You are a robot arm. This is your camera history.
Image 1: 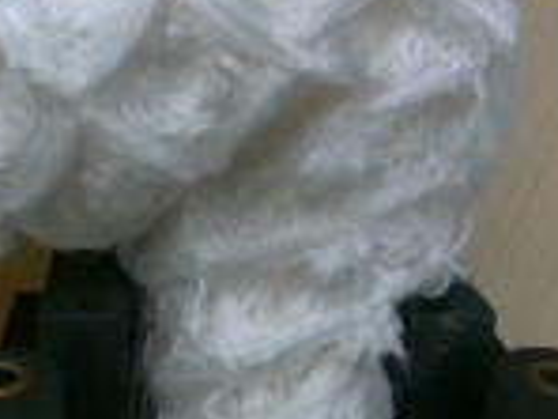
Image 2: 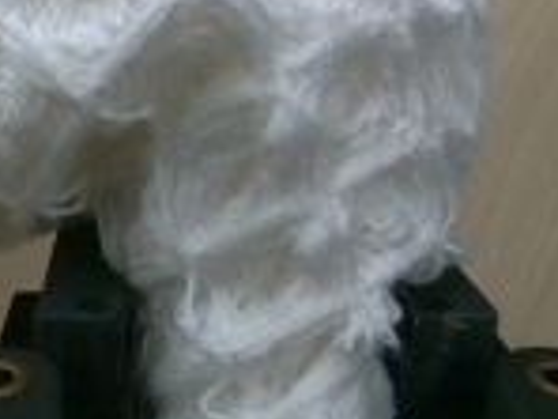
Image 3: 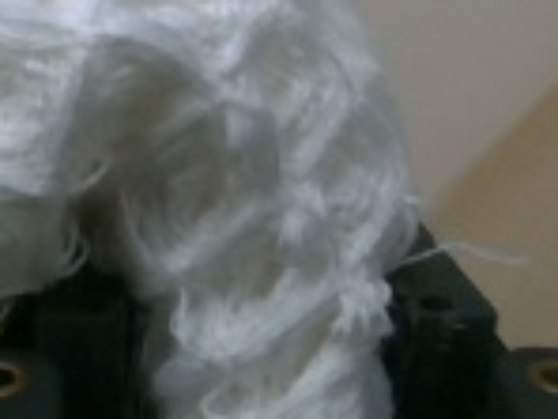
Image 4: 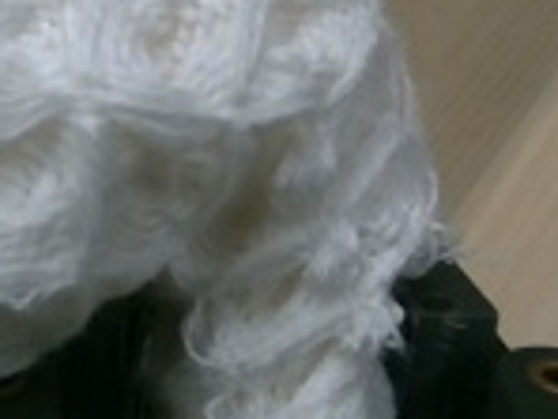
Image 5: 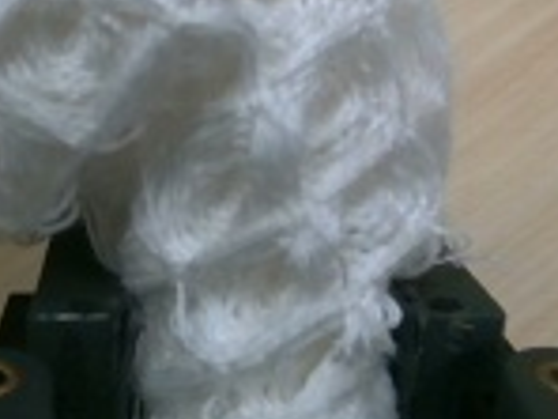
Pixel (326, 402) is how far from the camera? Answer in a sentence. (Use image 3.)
Along the camera's viewing axis, pixel (326, 402) is 7.5 cm out.
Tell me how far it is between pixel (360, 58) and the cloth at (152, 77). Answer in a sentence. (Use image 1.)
Pixel (360, 58) and the cloth at (152, 77) sit about 1.9 cm from each other.
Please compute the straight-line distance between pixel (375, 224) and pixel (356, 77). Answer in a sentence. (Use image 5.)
The actual distance between pixel (375, 224) and pixel (356, 77) is close to 1.4 cm.
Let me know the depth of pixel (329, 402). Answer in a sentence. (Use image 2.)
The camera depth at pixel (329, 402) is 7.7 cm.
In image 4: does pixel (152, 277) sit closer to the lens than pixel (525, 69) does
yes
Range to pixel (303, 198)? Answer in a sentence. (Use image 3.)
Relative to the camera, pixel (303, 198) sits at a depth of 7.5 cm.
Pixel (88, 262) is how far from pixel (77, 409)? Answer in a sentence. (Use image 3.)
The segment joining pixel (77, 409) and pixel (88, 262) has a length of 1.4 cm.
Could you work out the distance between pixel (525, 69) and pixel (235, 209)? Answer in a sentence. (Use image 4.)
A straight line from pixel (525, 69) to pixel (235, 209) would be 14.6 cm long.
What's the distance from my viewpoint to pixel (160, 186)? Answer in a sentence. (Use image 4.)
The photo places pixel (160, 186) at a depth of 6.7 cm.
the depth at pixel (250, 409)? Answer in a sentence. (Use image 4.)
Along the camera's viewing axis, pixel (250, 409) is 7.4 cm out.
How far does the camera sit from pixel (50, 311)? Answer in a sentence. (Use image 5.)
The estimated depth of pixel (50, 311) from the camera is 7.4 cm.
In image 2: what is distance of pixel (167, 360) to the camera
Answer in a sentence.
Pixel (167, 360) is at a depth of 7.8 cm.
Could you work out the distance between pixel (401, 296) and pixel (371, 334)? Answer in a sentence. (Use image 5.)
The distance of pixel (401, 296) from pixel (371, 334) is about 0.6 cm.
